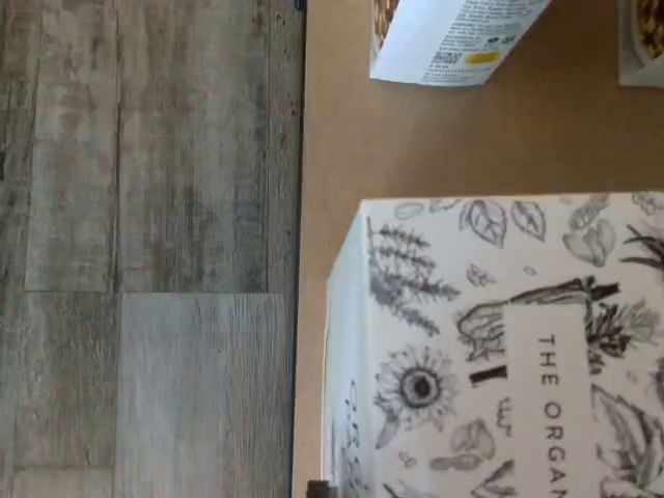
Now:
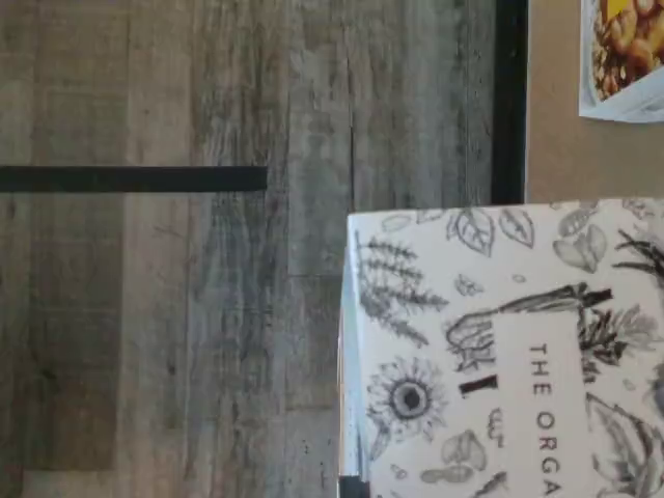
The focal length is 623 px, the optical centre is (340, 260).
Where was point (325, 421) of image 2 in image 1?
[65, 487]
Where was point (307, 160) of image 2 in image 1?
[58, 143]
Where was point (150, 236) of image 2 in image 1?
out of view
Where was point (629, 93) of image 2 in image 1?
[398, 30]
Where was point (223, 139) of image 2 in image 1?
out of view
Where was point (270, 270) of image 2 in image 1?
[1, 283]
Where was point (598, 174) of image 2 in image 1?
[393, 152]
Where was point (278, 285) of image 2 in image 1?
[11, 304]
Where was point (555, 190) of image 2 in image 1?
[338, 172]
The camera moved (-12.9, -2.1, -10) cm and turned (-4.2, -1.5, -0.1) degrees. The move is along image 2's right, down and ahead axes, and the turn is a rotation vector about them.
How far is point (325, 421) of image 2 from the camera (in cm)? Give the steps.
Same point in image 1: (65, 487)
Lens distortion: small
Without the rotation = (65, 487) rotated by (4.2, 1.5, 0.1) degrees = (90, 434)
Disparity in x = 90 - 325 = -235 px
Pixels from centre = 90 - 340 = -250 px
Depth = (focal length · move right - pixels from centre · move ahead) / disparity = (623 · (-12.9) - (-250) · (-10)) / (-235) = (-8036.7 - 2500) / (-235) = -10536.7 / (-235) = 44.8 cm
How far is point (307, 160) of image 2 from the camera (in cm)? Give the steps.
Same point in image 1: (58, 143)
Lens distortion: small
Without the rotation = (58, 143) rotated by (4.2, 1.5, 0.1) degrees = (73, 96)
Disparity in x = 73 - 307 = -234 px
Pixels from centre = 73 - 340 = -267 px
Depth = (focal length · move right - pixels from centre · move ahead) / disparity = (623 · (-12.9) - (-267) · (-10)) / (-234) = (-8036.7 - 2670) / (-234) = -10706.7 / (-234) = 45.8 cm
